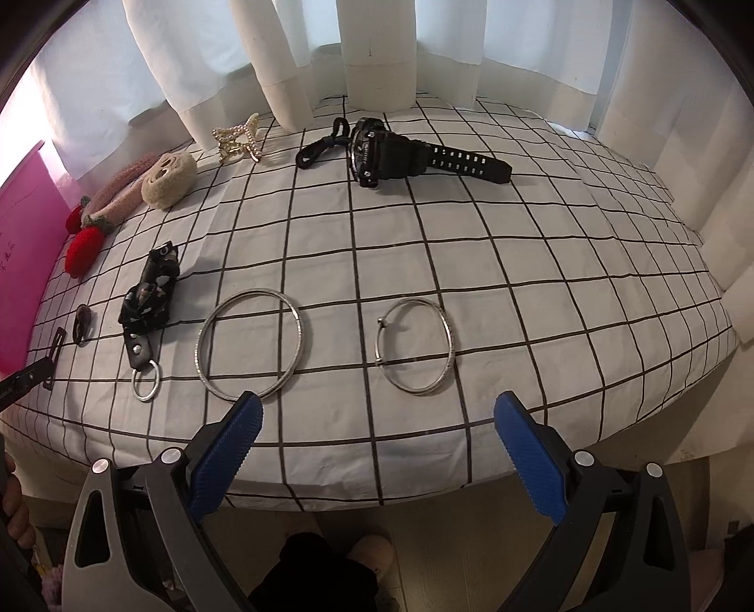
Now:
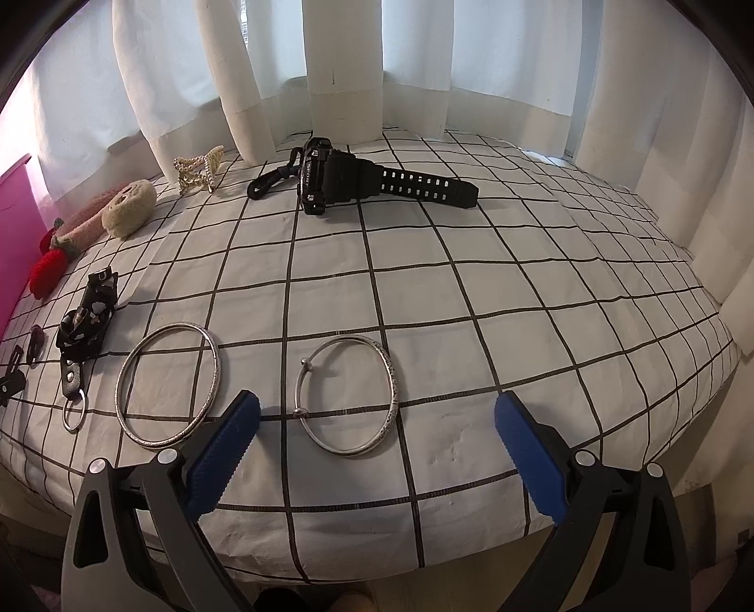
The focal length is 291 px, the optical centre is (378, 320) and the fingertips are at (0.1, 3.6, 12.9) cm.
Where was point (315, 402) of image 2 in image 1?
[391, 352]
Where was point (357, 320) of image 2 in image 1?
[418, 284]
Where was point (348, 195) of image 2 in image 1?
[401, 172]
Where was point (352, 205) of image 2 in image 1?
[402, 179]
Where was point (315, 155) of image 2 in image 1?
[372, 136]
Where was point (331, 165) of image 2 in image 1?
[388, 146]
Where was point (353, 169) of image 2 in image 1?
[406, 150]
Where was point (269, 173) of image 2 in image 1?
[315, 143]
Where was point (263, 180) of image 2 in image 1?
[310, 150]
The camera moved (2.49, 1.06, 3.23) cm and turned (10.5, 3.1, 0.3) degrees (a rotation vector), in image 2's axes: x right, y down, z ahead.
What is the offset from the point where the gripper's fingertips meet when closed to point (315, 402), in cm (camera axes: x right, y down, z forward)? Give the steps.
Match in image 1: (391, 352)
Lens distortion: small
With the camera's turn undone = (391, 352) rotated by (-10.5, -3.1, -0.3) degrees = (376, 408)
Disparity in x = 376 - 315 = 61 px
Pixels from centre = 376 - 378 = -2 px
Depth = (focal length * move right - pixels from centre * move ahead) / disparity = (291 * 2.49 - (-2) * 3.23) / 61 = (724.59 - (-6.46)) / 61 = 731.05 / 61 = 12.0 cm
Right of the camera: about -2.7 cm
Down from the camera: about 3.5 cm
From the fingertips = (right, down, depth) - fingertips = (-2.7, 3.5, 12.0) - (0.1, 3.6, 12.9) = (-2.8, -0.1, -0.9) cm
Between the fingers? maybe
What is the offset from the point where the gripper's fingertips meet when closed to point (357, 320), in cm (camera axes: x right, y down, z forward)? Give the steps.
Match in image 1: (418, 284)
Lens distortion: small
With the camera's turn undone = (418, 284) rotated by (-10.5, -3.1, -0.3) degrees = (402, 337)
Disparity in x = 402 - 357 = 45 px
Pixels from centre = 402 - 378 = 24 px
Depth = (focal length * move right - pixels from centre * move ahead) / disparity = (291 * 2.49 - 24 * 3.23) / 45 = (724.59 - 77.52) / 45 = 647.07 / 45 = 14.4 cm
Right of the camera = (x - centre x) * depth / focal length = (357 - 378) * 14.4 / 291 = -1.0 cm
Down from the camera = (y - centre y) * depth / focal length = (320 - 320) * 14.4 / 291 = 0.0 cm
From the fingertips = (right, down, depth) - fingertips = (-1.0, 0.0, 14.4) - (0.1, 3.6, 12.9) = (-1.1, -3.6, 1.5) cm
Between the fingers? no
